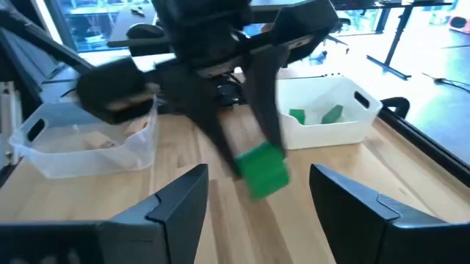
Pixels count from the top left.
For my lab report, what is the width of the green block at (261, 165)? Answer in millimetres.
about 30 millimetres

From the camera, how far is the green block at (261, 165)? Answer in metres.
about 0.165 metres

